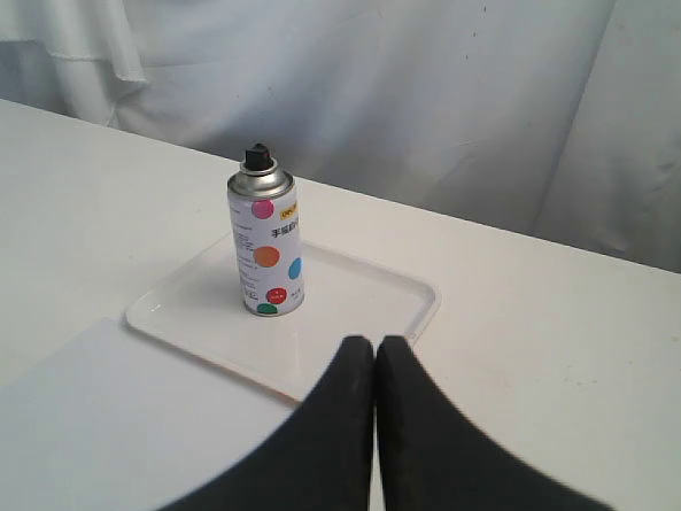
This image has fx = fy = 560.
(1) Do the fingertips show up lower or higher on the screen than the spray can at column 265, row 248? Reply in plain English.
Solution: The fingertips are lower in the frame.
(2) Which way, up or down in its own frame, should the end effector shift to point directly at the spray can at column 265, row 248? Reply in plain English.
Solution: Move down.
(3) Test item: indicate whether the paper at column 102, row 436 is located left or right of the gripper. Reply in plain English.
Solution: That's left.
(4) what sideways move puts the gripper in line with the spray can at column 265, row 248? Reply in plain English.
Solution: Should be 8.4cm to the left.
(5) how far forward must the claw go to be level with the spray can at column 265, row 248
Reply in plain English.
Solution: 35.8cm.
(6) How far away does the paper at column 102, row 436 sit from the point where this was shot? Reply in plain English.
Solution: Close to 43.1cm.
